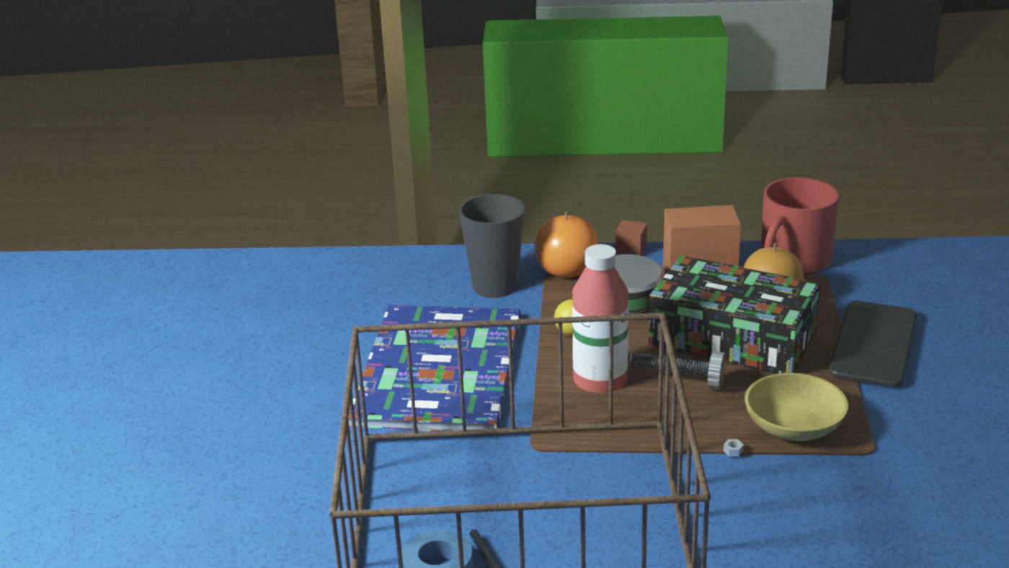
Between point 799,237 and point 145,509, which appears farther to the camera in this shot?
point 799,237

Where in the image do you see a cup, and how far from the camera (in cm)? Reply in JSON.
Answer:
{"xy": [493, 242], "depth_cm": 155.7}

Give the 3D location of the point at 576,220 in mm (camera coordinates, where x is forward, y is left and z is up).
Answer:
(1610, -84, 73)

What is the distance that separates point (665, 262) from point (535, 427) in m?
0.350

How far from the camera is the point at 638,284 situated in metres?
1.544

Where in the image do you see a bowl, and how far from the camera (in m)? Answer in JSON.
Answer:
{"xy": [796, 406], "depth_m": 1.384}

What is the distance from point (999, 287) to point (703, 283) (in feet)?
1.199

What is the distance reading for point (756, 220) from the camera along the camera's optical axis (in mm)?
3337

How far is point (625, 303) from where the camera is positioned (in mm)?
1388

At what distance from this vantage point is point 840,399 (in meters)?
1.356

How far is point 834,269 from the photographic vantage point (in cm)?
163.2

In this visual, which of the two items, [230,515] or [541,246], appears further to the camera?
[541,246]

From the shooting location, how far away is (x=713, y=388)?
1.413m

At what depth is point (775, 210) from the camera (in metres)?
1.600

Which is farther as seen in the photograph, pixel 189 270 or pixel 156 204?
pixel 156 204

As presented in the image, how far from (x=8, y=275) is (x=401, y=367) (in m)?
0.555

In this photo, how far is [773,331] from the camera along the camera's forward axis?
1.419 meters

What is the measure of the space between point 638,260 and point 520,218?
5.77 inches

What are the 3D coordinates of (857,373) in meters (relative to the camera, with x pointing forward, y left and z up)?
(1.423, -0.362, -0.092)
